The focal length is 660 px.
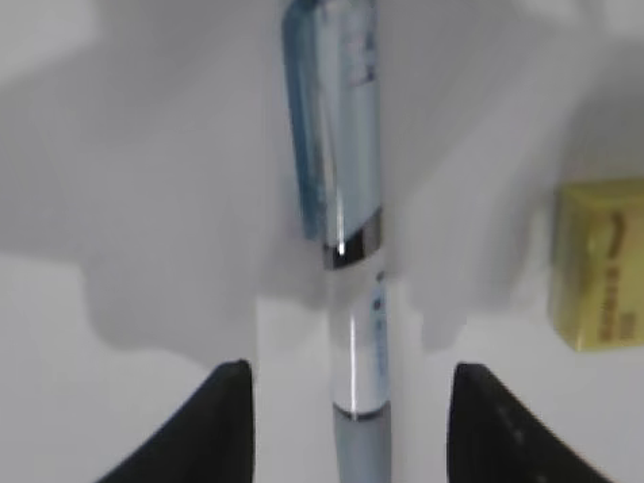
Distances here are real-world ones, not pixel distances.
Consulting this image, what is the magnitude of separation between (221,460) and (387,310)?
2.09 inches

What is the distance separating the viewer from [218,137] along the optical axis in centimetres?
11.9

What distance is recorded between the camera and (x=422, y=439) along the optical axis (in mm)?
149

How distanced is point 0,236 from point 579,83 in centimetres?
10.9

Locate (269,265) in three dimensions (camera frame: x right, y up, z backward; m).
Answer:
(-0.010, -0.005, -0.129)

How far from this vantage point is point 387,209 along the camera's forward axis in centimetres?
12.8

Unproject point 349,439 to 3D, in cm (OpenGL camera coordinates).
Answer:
(0.6, -4.2, -14.1)

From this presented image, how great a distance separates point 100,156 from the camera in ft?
0.385

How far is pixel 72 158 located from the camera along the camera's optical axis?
0.383 feet

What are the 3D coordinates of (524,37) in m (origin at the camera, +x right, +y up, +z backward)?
(0.037, 0.037, -0.120)

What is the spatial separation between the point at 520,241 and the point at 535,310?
17 mm

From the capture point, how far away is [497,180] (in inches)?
5.08

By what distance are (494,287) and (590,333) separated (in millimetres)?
20

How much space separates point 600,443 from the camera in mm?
157

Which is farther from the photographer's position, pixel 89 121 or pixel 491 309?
pixel 491 309

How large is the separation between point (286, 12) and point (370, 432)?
0.276 feet

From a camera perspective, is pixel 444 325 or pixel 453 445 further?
pixel 444 325

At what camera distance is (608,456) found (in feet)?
0.521

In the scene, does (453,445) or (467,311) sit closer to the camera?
(453,445)

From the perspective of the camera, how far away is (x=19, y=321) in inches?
4.97

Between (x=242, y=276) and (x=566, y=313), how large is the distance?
2.58 inches
